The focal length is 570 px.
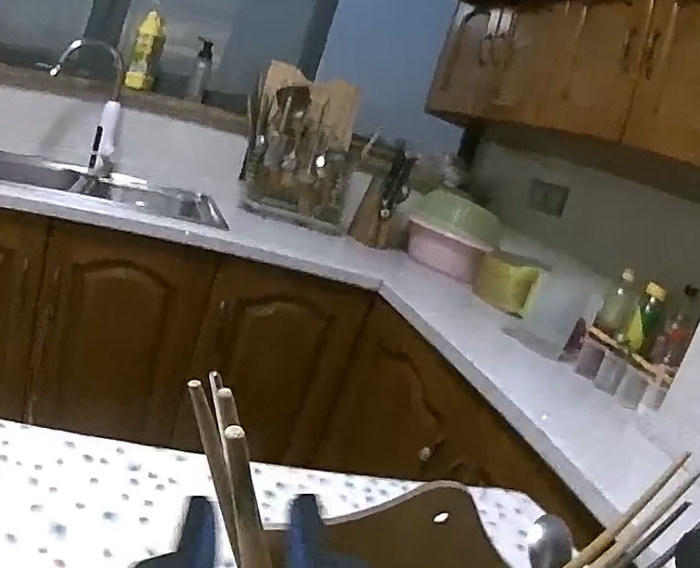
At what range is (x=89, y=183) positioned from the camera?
131.8cm

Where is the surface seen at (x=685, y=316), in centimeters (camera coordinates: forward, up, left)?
(110.1, -4.3, -74.2)

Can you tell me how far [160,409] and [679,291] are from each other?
1.206 meters

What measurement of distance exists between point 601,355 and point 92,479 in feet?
3.215

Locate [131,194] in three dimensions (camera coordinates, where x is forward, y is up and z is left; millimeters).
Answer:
(1321, 230, 524)

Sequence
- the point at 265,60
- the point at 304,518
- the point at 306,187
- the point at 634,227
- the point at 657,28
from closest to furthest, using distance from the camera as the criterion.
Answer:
1. the point at 304,518
2. the point at 657,28
3. the point at 634,227
4. the point at 306,187
5. the point at 265,60

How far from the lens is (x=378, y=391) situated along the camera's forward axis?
1.174 meters

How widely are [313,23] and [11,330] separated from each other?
1.340 metres

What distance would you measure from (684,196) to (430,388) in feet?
2.544

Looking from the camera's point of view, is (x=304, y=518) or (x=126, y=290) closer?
(x=304, y=518)

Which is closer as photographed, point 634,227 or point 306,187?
point 634,227

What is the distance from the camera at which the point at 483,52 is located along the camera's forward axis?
1.588 metres

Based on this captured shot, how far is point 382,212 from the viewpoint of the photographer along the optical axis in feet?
5.347

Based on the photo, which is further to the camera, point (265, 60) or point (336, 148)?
point (265, 60)

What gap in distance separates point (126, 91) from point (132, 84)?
0.079 feet

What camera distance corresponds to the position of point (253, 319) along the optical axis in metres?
1.219

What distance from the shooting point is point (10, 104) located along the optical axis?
1365 mm

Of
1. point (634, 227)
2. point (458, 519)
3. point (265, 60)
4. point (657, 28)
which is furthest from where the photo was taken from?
point (265, 60)

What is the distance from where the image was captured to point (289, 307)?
1.238m

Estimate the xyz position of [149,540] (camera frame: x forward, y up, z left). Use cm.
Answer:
(35.7, -18.1, 13.9)

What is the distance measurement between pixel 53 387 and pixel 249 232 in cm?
56.1

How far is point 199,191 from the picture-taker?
1602 mm

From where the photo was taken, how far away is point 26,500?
0.339m
